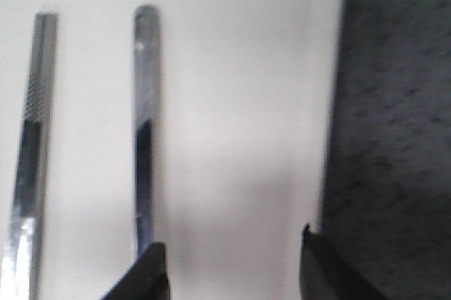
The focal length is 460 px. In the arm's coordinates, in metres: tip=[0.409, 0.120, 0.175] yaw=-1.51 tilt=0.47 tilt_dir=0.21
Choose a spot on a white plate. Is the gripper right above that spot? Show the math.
White plate: pixel (247, 0)
Going straight down, the gripper lands at: (249, 247)
Offset right in the picture ≈ 0.003 m
Offset up in the picture ≈ 0.093 m
Picture right, in the arm's axes = (cos(yaw), sin(yaw)) = (cos(-1.51), sin(-1.51)) = (0.061, -0.998)
Picture up, in the arm's axes = (-sin(yaw), cos(yaw)) = (0.998, 0.061)
Move = offset right * picture right + offset up * picture up = 0.003 * (0.061, -0.998) + 0.093 * (0.998, 0.061) = (0.093, 0.003) m
Target = tip + move = (0.409, 0.120) + (0.093, 0.003) = (0.502, 0.123) m
Distance to move = sqrt(0.093^2 + 0.003^2) = 0.093 m
Lined up (within 0.02 m)? 0.093 >= 0.02, so no
